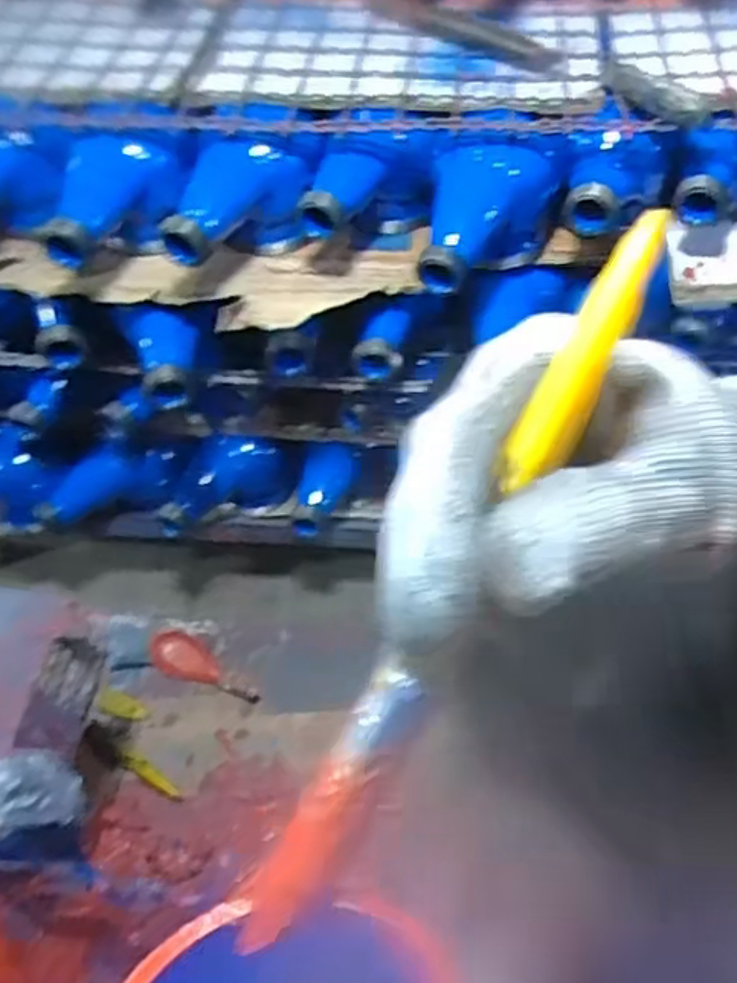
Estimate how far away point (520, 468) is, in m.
0.186
